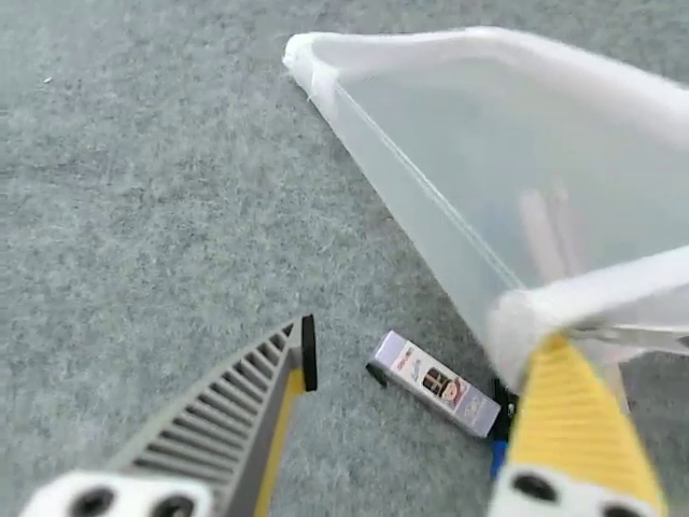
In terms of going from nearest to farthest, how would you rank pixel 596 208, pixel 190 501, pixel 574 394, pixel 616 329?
pixel 190 501 → pixel 574 394 → pixel 616 329 → pixel 596 208

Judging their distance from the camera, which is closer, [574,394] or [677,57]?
[574,394]

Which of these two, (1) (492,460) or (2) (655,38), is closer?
(1) (492,460)

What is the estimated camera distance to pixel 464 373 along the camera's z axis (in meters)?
0.229

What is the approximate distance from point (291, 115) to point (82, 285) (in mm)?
129

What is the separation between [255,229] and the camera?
0.773ft

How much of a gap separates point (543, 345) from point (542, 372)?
0.42 inches

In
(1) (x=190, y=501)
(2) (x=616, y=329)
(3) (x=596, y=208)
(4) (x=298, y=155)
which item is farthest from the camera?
(4) (x=298, y=155)

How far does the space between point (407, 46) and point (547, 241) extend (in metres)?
0.118

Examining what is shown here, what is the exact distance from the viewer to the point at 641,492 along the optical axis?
0.234 feet

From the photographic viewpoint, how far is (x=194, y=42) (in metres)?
0.258

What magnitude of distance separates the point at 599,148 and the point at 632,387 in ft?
0.383

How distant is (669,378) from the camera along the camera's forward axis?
0.782 ft

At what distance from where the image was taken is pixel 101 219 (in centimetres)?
22.9

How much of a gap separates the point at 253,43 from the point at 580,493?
25.4 cm

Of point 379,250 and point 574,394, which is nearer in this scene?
point 574,394

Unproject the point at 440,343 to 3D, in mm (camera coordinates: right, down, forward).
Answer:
(51, 42, 231)

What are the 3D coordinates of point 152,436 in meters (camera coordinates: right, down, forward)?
(-0.031, 0.031, 0.084)

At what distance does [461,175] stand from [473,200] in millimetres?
13

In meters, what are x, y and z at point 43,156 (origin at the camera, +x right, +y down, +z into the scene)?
(-0.138, -0.047, 0.234)

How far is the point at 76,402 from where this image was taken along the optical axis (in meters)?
0.208

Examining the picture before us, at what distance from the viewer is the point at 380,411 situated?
0.723ft

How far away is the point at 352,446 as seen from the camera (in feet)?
0.707
